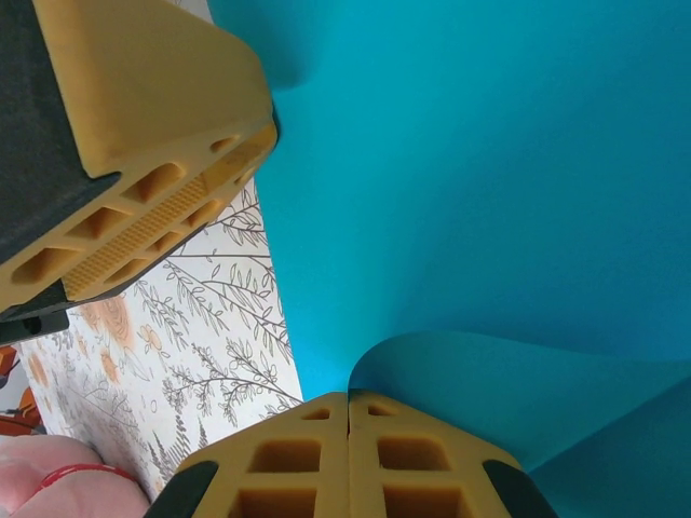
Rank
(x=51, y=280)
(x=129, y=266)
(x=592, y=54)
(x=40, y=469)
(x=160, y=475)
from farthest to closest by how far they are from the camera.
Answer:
(x=40, y=469), (x=160, y=475), (x=129, y=266), (x=51, y=280), (x=592, y=54)

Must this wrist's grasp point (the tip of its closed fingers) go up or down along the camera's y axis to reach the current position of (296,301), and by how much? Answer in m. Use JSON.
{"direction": "up", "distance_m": 0.023}

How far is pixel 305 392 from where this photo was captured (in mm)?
121

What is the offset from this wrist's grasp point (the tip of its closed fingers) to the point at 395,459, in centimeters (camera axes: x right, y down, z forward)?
(0.8, 0.1, -2.0)

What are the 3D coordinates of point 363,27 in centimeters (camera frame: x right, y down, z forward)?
(0.3, -4.1, 7.6)

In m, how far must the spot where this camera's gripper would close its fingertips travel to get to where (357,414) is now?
0.02

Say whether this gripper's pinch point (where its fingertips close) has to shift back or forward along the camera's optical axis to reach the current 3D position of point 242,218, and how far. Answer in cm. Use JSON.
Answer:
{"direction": "forward", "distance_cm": 2.6}

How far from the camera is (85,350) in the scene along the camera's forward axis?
278mm

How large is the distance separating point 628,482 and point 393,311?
45mm

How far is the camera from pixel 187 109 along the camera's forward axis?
0.07 m

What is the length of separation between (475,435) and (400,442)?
0.041ft

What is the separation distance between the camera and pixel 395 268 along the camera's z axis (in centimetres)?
8.3

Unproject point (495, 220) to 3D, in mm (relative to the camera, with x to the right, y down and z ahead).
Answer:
(23, -6, 67)

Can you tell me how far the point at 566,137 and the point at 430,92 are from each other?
23 mm

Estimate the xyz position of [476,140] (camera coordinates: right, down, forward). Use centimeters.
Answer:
(2.0, -1.8, 6.7)

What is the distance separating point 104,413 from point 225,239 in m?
0.24

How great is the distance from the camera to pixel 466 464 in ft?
0.21

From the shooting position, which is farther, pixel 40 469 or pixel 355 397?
pixel 40 469

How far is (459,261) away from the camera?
0.07 metres

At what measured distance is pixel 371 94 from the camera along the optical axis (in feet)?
0.26

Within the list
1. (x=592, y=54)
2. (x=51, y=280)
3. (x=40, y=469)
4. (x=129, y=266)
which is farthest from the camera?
(x=40, y=469)

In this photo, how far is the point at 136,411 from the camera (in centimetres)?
24.0

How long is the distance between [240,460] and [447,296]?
43mm

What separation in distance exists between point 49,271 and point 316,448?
0.187ft

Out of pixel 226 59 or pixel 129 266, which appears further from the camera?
pixel 129 266

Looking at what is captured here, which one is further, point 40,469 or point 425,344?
point 40,469

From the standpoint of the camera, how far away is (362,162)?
0.08m
